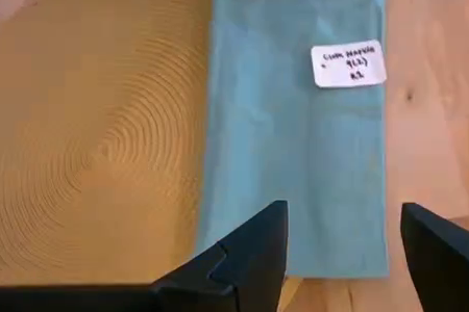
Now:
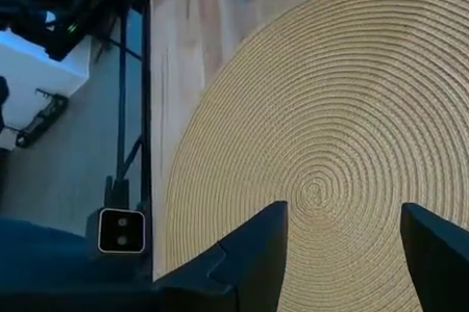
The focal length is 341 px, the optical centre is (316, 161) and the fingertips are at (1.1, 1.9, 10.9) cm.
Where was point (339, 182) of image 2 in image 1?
[125, 140]
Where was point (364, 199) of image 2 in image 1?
[146, 155]
